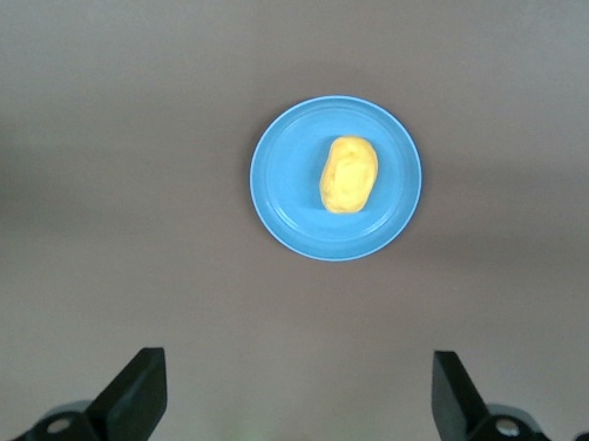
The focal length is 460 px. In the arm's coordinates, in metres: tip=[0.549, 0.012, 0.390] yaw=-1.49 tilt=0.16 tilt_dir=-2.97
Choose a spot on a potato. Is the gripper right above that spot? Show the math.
Potato: at (350, 172)
Going straight down, the gripper lands at: (316, 159)
Gap right in the picture ≈ 0.038 m
Gap up in the picture ≈ -0.006 m
Picture right, in the arm's axes = (cos(yaw), sin(yaw)) = (cos(-1.49), sin(-1.49)) = (0.081, -0.997)
Picture up, in the arm's axes = (-sin(yaw), cos(yaw)) = (0.997, 0.081)
Move = gap right × picture right + gap up × picture up = 0.038 × (0.081, -0.997) + (-0.006) × (0.997, 0.081) = (-0.003, -0.038) m
Target = tip + move = (0.549, 0.012) + (-0.003, -0.038) = (0.546, -0.026) m
Length of the move = √((-0.003)² + (-0.038)²) = 0.038 m
Lined up (within 0.02 m)? 0.038 ≥ 0.02, so no
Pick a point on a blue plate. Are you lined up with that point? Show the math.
Blue plate: at (290, 155)
Going straight down, the gripper lands at: (316, 159)
Gap right in the picture ≈ -0.030 m
Gap up in the picture ≈ 0.005 m
Picture right, in the arm's axes = (cos(yaw), sin(yaw)) = (cos(-1.49), sin(-1.49)) = (0.081, -0.997)
Picture up, in the arm's axes = (-sin(yaw), cos(yaw)) = (0.997, 0.081)
Move = gap right × picture right + gap up × picture up = -0.030 × (0.081, -0.997) + 0.005 × (0.997, 0.081) = (0.003, 0.030) m
Target = tip + move = (0.549, 0.012) + (0.003, 0.030) = (0.552, 0.042) m
Length of the move = √(0.003² + 0.030²) = 0.030 m
Lined up (within 0.02 m)? 0.030 ≥ 0.02, so no
